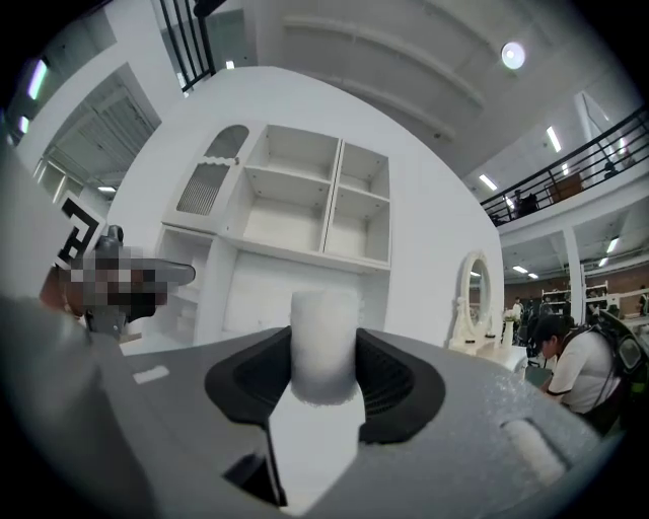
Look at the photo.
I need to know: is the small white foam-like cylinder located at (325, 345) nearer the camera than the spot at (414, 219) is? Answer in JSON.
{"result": true}

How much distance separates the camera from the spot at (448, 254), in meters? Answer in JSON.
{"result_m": 0.948}

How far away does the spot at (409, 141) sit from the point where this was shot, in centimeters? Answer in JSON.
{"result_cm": 113.1}

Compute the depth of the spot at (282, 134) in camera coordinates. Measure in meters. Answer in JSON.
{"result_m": 0.668}

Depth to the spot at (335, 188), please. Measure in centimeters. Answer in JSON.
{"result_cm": 60.4}

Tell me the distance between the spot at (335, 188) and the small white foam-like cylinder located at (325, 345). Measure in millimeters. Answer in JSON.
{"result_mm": 616}

